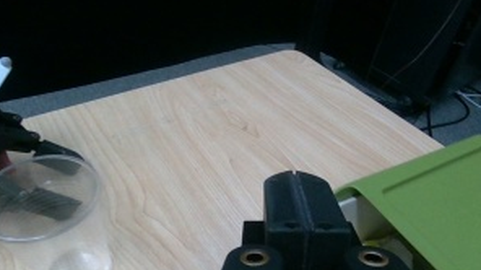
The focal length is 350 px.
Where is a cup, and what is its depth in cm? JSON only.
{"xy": [36, 205], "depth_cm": 24.4}
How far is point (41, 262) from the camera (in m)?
0.21
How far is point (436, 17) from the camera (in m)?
1.22
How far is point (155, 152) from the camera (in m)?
0.39
